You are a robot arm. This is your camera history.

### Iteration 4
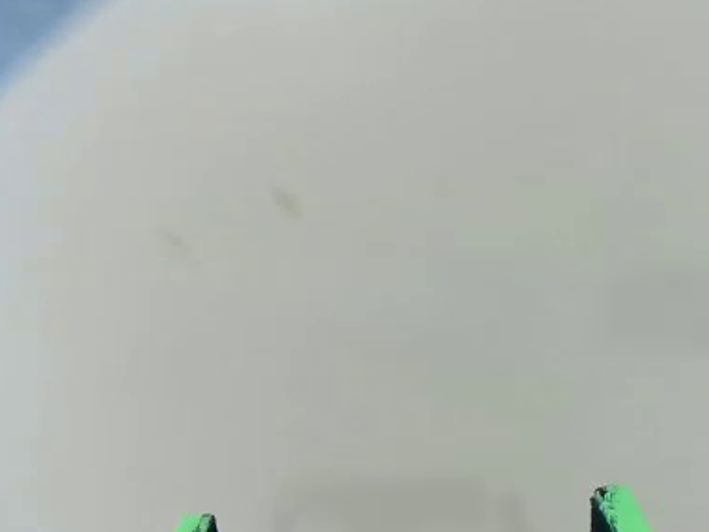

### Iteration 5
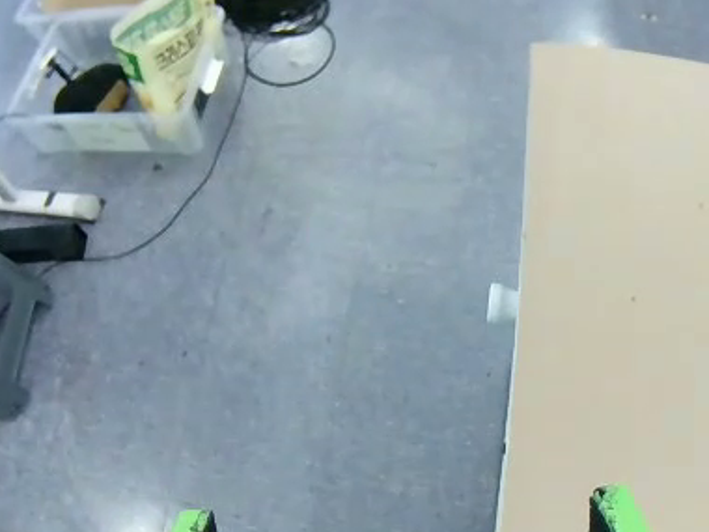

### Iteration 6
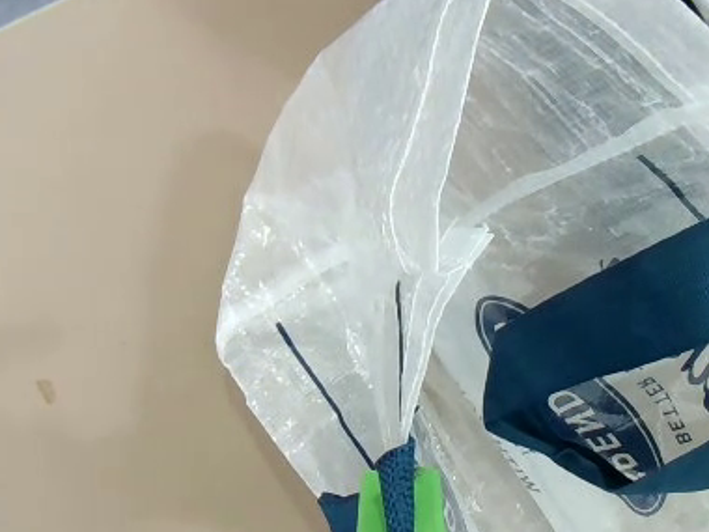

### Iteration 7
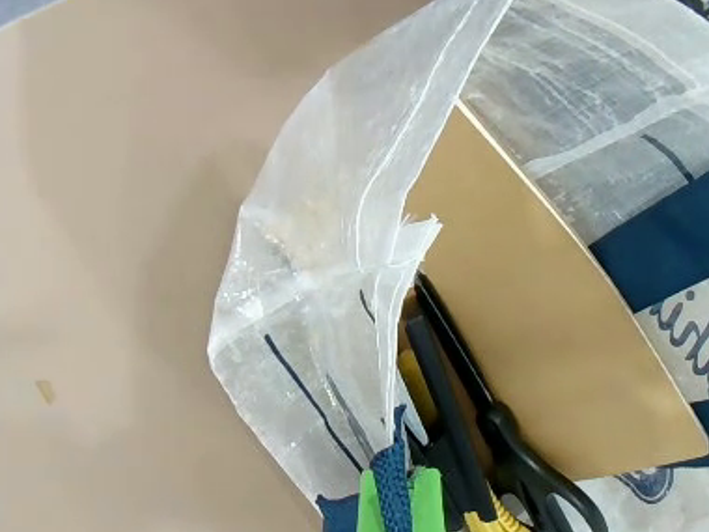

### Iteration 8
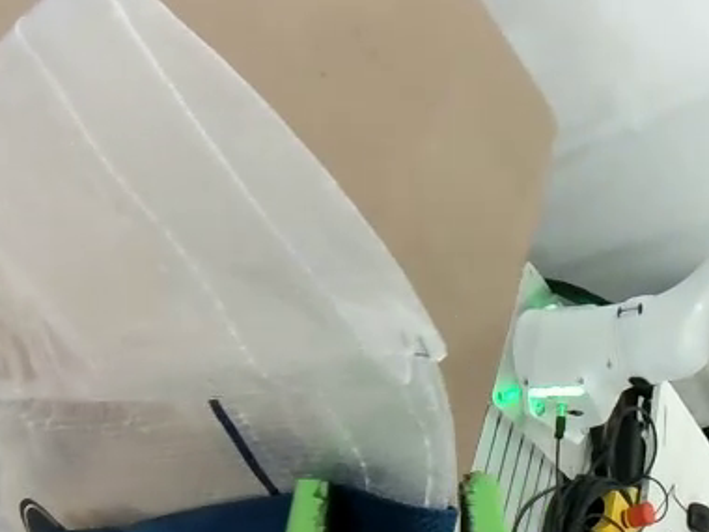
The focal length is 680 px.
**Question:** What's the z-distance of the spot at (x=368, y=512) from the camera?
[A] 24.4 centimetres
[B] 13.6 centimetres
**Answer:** B

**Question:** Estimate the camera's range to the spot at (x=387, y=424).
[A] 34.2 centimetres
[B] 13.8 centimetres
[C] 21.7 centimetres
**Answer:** B

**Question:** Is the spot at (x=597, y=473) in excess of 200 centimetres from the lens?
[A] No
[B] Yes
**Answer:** A

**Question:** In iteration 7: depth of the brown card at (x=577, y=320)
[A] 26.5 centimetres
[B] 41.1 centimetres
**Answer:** A

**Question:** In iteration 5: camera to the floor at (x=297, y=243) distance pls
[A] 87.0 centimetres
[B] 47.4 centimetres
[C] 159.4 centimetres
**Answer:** C

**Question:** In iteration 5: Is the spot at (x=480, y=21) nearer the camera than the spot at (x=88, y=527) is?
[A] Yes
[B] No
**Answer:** B

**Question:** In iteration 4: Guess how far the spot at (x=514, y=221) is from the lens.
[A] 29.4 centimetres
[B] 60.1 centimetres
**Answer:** A

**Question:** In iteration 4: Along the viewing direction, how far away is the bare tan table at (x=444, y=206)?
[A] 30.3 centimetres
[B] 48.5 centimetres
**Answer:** A

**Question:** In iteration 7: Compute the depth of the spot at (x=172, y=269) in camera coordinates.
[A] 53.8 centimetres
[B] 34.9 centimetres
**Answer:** B

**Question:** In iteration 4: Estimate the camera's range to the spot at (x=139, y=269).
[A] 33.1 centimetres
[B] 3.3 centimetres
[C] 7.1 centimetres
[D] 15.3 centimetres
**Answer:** A

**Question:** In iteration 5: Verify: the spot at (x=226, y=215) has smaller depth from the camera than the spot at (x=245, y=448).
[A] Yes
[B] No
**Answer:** B

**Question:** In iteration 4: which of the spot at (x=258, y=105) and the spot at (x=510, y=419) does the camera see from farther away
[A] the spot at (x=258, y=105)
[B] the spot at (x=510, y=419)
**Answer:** A

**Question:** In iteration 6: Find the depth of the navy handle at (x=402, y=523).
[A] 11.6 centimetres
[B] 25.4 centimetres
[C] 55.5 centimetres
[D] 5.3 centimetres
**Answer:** A

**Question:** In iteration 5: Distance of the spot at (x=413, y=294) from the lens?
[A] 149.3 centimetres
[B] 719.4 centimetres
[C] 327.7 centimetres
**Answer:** A

